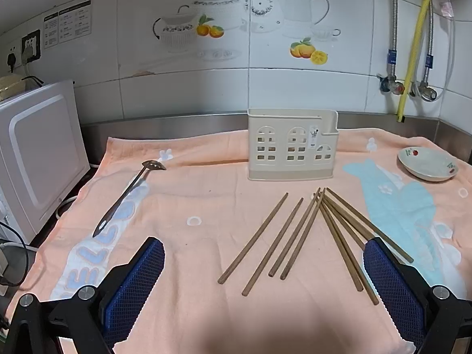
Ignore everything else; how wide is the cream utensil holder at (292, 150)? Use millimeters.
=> 191 mm.
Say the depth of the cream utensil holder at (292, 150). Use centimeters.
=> 51 cm.
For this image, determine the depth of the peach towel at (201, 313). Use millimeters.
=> 253 mm.
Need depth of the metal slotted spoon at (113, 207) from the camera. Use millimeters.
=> 407 mm.
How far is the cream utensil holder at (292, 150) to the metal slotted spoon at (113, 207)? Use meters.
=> 0.38 m.
